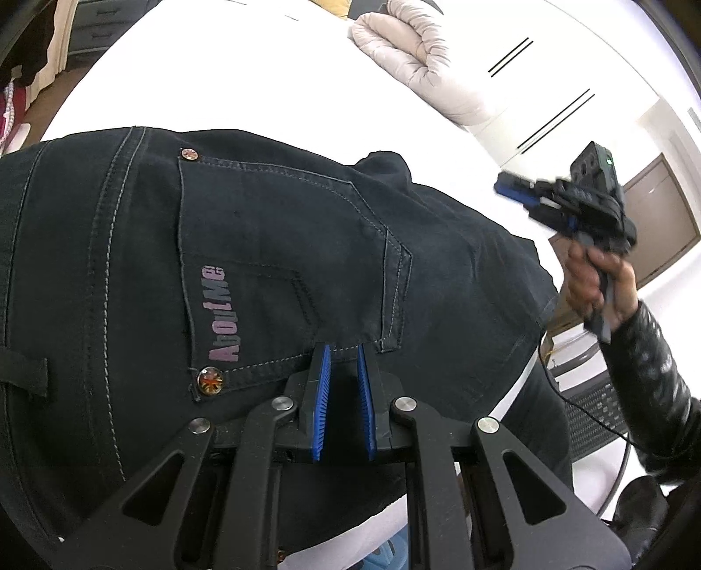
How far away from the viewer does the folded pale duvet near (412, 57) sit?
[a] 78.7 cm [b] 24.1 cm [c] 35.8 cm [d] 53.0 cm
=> a
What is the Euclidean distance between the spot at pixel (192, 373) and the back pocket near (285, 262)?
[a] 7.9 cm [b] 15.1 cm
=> a
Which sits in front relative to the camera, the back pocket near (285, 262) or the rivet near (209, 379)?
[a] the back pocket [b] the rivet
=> b
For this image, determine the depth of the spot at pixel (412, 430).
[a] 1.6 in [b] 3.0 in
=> b
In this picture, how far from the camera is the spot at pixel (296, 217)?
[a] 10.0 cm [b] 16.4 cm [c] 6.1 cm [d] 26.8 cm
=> b
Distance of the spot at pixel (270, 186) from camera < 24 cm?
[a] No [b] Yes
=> b
